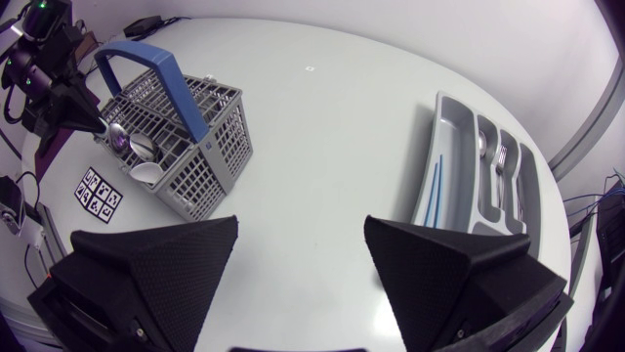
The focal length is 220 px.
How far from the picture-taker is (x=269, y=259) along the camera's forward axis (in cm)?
24.9

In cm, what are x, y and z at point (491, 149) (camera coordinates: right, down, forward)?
(36.3, -3.0, 31.4)

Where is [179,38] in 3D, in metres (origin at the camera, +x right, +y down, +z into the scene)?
(-0.453, -0.460, 0.621)

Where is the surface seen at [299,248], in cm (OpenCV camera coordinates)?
(-0.5, 10.2, 25.7)

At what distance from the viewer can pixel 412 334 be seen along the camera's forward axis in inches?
2.12

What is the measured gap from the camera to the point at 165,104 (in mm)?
235

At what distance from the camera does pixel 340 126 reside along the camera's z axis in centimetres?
36.9

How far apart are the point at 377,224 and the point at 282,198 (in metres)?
0.212

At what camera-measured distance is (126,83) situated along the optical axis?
0.476 meters

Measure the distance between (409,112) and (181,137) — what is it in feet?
1.294

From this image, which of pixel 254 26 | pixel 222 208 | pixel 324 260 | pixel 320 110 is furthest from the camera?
pixel 254 26

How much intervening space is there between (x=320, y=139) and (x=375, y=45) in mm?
412

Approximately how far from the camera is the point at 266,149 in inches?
13.39

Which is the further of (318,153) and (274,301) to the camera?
(318,153)

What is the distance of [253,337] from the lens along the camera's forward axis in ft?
0.634

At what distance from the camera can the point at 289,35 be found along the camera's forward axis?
57.5 cm

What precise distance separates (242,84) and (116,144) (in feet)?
1.000

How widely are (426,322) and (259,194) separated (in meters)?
0.268

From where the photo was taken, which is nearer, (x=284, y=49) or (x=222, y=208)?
(x=222, y=208)

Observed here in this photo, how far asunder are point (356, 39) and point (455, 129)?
0.390 m

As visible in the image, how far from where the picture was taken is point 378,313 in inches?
8.27

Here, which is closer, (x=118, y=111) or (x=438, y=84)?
(x=118, y=111)

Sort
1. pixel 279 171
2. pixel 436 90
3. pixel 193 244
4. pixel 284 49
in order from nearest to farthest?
1. pixel 193 244
2. pixel 279 171
3. pixel 436 90
4. pixel 284 49
